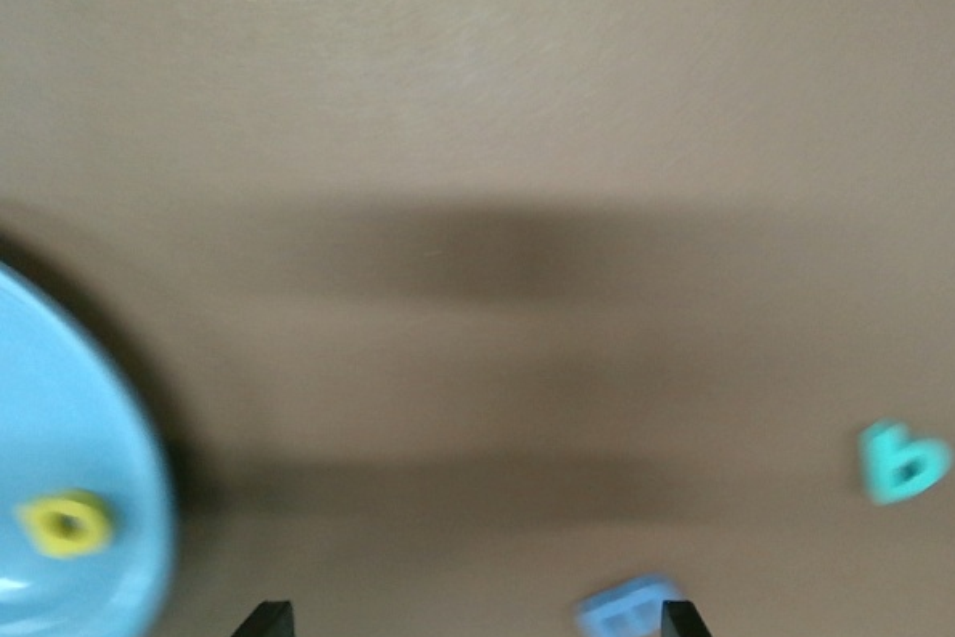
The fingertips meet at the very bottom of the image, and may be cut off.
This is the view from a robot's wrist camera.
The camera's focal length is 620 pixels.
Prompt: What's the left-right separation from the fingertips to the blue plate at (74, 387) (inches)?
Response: Estimate: 5.5 inches left.

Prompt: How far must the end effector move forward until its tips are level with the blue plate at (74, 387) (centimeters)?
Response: Something like 5.0 centimeters.

